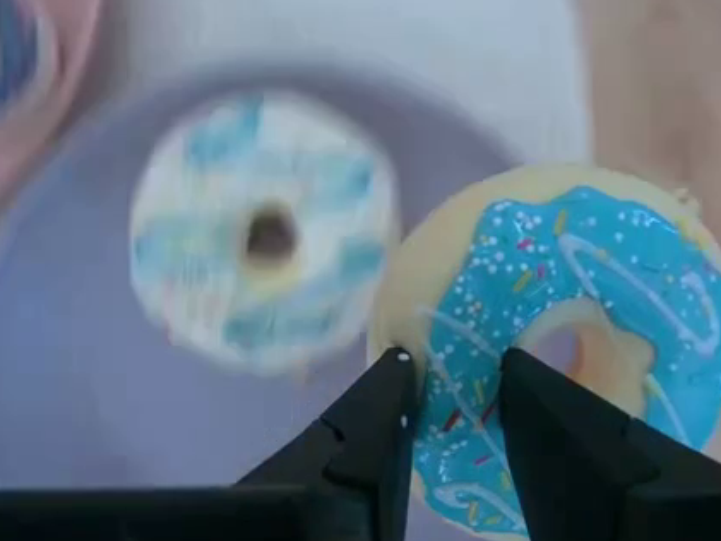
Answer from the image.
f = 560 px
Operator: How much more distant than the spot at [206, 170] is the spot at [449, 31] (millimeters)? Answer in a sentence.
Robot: The distance from the camera to the spot at [449, 31] minus the distance to the spot at [206, 170] comes out to 26 mm.
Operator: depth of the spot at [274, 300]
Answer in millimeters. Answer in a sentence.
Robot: The depth of the spot at [274, 300] is 164 mm.
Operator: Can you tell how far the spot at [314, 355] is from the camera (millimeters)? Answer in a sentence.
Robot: The range from the camera to the spot at [314, 355] is 168 mm.
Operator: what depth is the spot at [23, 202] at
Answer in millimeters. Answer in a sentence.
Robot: Along the camera's viewing axis, the spot at [23, 202] is 176 mm out.
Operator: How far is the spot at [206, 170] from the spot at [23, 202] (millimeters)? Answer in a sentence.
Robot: A string stretched from the spot at [206, 170] to the spot at [23, 202] would measure 60 mm.
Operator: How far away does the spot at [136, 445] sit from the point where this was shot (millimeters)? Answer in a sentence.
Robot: Seen from the camera, the spot at [136, 445] lies at a depth of 197 mm.
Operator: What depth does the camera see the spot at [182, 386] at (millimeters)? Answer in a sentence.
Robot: Seen from the camera, the spot at [182, 386] lies at a depth of 197 mm.
